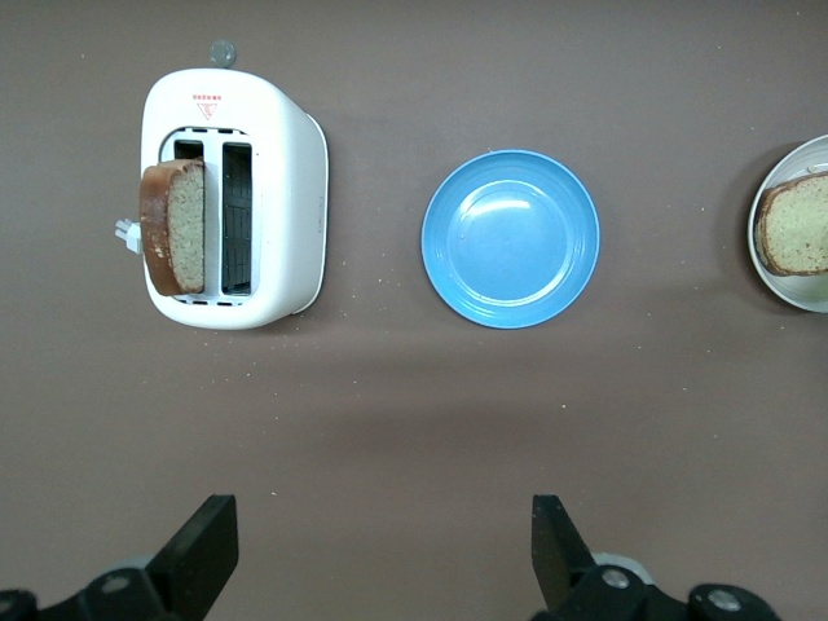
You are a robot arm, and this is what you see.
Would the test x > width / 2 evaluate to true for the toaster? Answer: no
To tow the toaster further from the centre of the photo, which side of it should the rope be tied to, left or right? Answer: left
